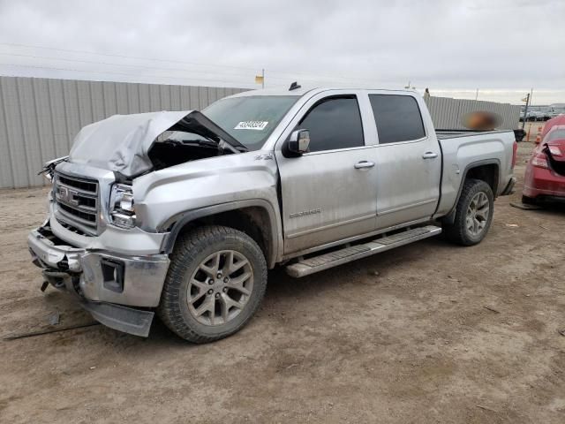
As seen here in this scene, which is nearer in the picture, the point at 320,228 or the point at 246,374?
the point at 246,374

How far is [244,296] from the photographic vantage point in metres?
3.58

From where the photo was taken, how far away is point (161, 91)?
1137 centimetres

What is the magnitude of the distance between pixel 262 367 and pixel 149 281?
0.98 meters

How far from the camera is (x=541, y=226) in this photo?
714 cm

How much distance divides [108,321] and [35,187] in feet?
26.5

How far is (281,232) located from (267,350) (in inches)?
37.4

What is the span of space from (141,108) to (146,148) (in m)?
8.57

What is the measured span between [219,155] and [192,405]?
1888 mm

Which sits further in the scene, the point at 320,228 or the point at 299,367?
the point at 320,228

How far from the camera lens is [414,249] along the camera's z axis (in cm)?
596

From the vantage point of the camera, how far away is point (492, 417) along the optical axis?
265 cm

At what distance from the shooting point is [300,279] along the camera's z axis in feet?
16.0

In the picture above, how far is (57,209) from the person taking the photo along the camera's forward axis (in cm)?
380

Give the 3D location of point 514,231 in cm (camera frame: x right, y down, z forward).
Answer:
(348, 30, 680)

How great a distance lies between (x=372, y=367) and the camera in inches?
124

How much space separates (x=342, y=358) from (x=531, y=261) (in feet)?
11.2

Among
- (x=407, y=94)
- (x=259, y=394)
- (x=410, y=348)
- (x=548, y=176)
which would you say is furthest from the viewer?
(x=548, y=176)

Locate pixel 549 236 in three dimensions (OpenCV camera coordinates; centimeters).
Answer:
(388, 35, 658)

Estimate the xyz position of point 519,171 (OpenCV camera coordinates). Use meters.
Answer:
(6.89, -1.17, 13.16)

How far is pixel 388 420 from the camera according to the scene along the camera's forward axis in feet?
8.57

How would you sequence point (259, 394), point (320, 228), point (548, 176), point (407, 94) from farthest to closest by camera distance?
point (548, 176)
point (407, 94)
point (320, 228)
point (259, 394)
